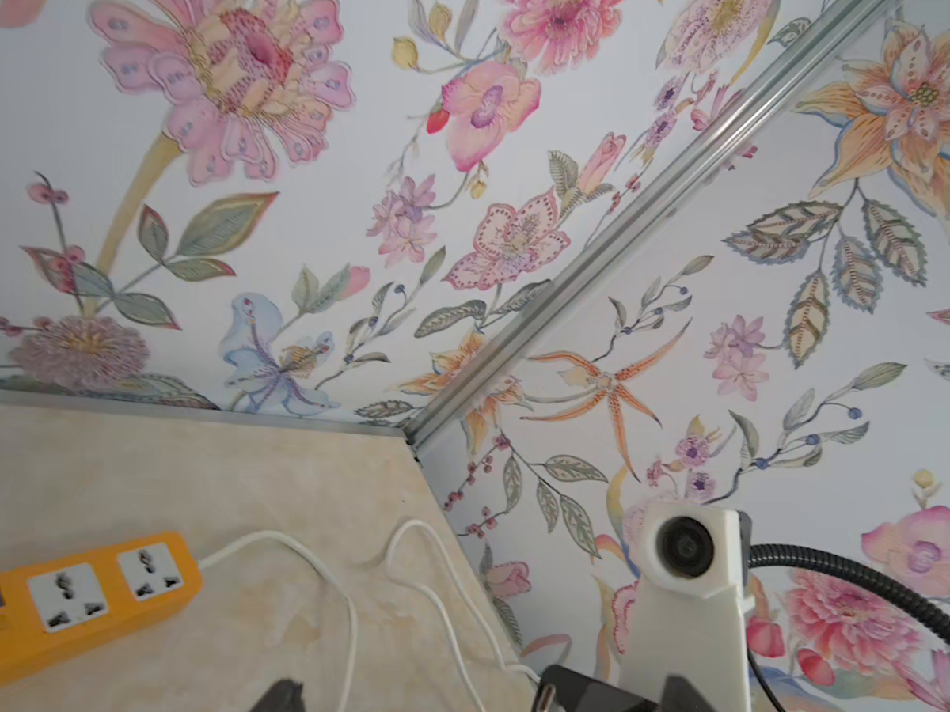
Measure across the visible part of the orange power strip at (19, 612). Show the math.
Physical size ≈ 5.5 cm
Edge pixels: (3, 573), (43, 669)
Size in the image = sqrt((43 - 3)^2 + (669 - 573)^2) = 104 px
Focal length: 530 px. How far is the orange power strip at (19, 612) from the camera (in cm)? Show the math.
Distance = focal length * physical size / size in the image = 530 * 5.5 / 104 = 28.0 cm
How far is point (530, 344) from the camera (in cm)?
78.2
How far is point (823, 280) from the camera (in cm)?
61.2
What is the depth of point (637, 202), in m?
0.699
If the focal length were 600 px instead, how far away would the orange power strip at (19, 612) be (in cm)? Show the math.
Distance = focal length * physical size / size in the image = 600 * 5.5 / 104 = 31.7 cm
